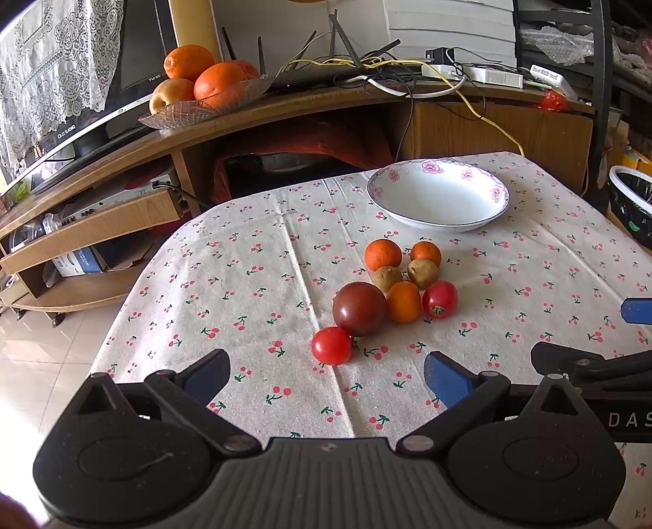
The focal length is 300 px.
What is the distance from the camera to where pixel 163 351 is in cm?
24.4

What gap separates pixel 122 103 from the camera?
0.49 metres

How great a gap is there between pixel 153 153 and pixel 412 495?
0.51 meters

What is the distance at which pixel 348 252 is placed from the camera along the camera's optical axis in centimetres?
32.4

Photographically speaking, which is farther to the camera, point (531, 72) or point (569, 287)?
point (531, 72)

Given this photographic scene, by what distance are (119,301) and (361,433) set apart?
2.065ft

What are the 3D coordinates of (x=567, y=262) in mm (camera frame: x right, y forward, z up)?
(266, 258, 22)

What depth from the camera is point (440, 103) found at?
0.41 meters

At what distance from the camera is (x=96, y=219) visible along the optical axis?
436 mm

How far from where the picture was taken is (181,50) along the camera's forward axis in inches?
13.53

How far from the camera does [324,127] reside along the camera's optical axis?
1.705 ft

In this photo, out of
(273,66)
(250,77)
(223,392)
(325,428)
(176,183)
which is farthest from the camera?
(273,66)

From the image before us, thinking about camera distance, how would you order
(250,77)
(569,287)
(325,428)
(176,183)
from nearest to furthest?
(325,428) → (569,287) → (250,77) → (176,183)

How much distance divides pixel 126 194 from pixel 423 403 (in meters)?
0.56

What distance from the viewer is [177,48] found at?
1.126 ft

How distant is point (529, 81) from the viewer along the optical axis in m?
0.46

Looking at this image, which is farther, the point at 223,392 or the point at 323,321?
the point at 323,321

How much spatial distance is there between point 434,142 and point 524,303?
13.59 inches

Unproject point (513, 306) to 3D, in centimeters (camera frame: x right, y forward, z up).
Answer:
(16.7, 23.5, -2.1)

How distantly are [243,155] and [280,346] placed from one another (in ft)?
1.32

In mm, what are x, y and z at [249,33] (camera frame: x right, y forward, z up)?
(-203, 572, 647)

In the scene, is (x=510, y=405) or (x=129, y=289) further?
(x=129, y=289)

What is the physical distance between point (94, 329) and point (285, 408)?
77.1 centimetres
